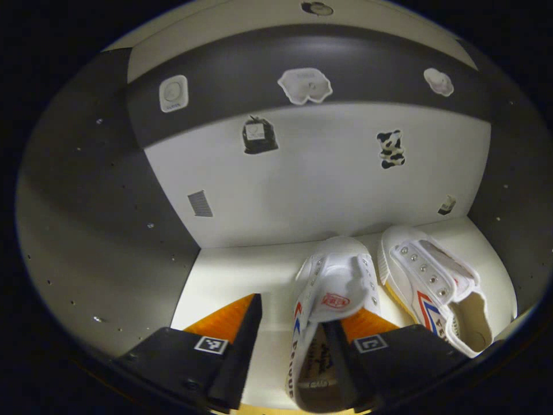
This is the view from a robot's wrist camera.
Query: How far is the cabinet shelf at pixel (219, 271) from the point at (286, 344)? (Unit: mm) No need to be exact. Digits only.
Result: 145
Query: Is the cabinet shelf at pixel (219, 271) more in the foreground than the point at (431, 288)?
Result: nope
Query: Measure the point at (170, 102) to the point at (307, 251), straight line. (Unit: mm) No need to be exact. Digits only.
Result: 264
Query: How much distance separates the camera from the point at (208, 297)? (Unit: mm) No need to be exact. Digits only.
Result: 199
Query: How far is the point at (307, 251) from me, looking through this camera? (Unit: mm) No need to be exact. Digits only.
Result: 239
